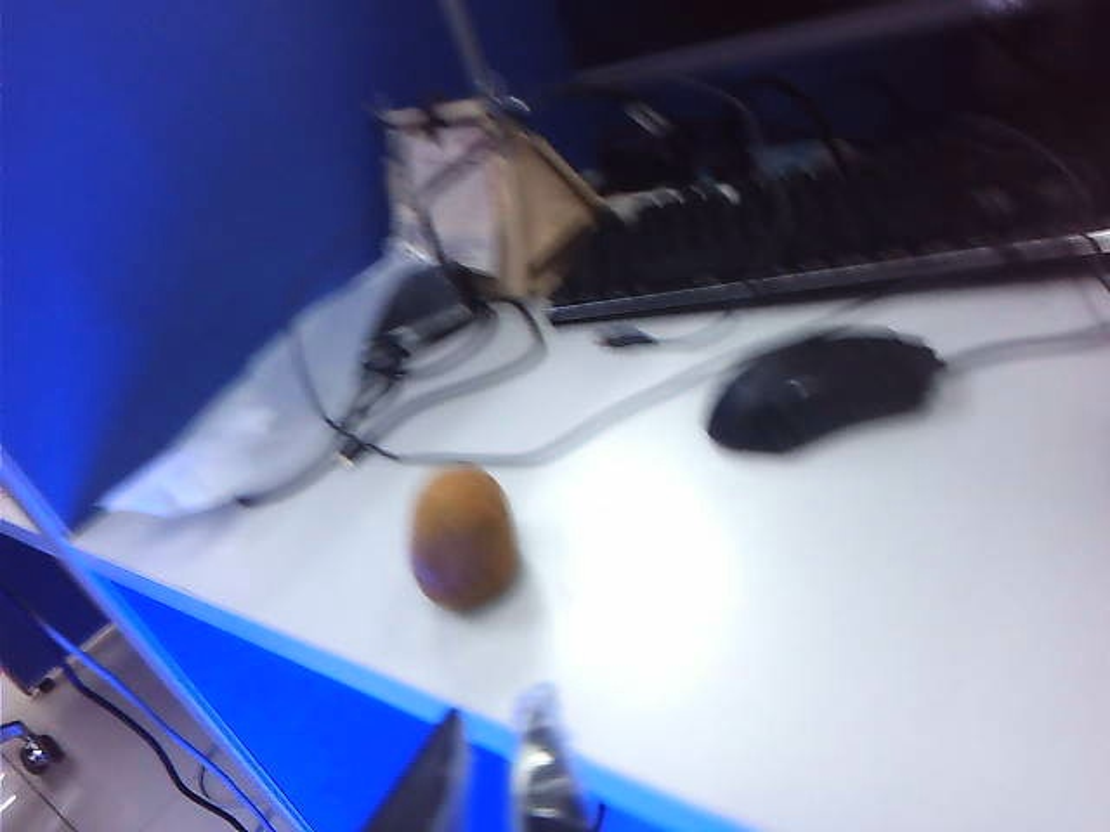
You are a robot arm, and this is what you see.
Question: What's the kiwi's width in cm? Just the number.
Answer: 5.0

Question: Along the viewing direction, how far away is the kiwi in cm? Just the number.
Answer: 34.8

